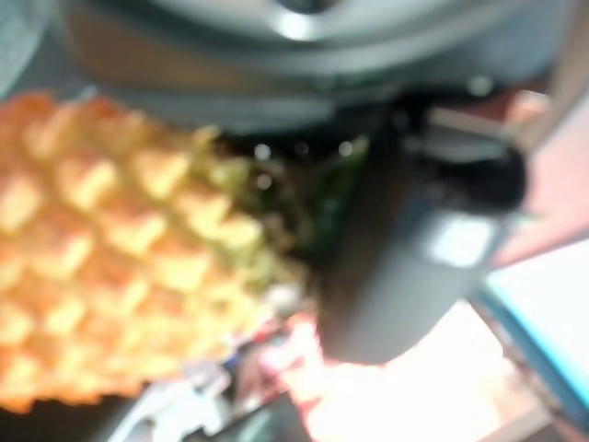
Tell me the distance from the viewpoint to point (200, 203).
7.7 centimetres
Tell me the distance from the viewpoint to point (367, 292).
6.7 centimetres
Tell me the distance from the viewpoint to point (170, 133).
7.5 centimetres
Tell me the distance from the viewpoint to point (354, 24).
4.2 centimetres
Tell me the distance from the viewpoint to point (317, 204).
8.4 centimetres
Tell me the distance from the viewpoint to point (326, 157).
8.0 centimetres
